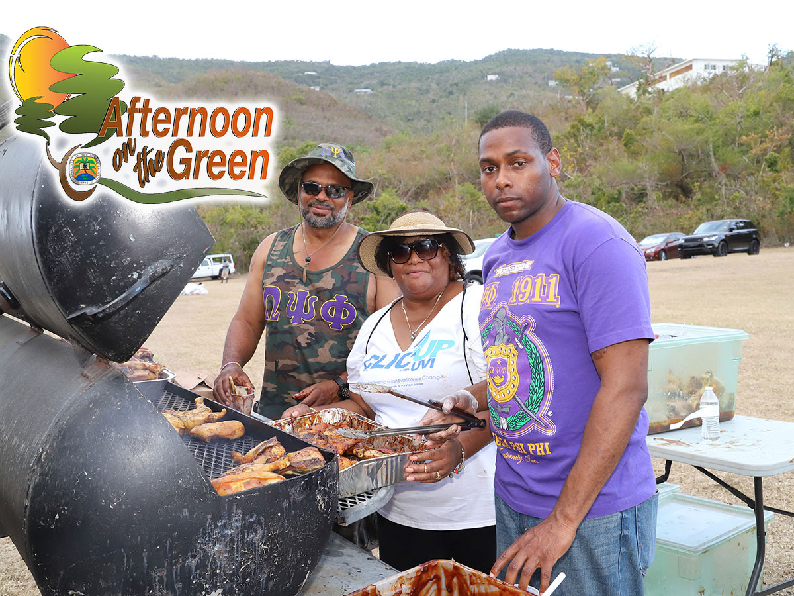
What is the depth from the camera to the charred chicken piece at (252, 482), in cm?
151.9
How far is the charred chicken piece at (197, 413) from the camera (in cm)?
224.2
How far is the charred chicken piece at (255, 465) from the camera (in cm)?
167.5
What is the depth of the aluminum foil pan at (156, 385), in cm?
276.6
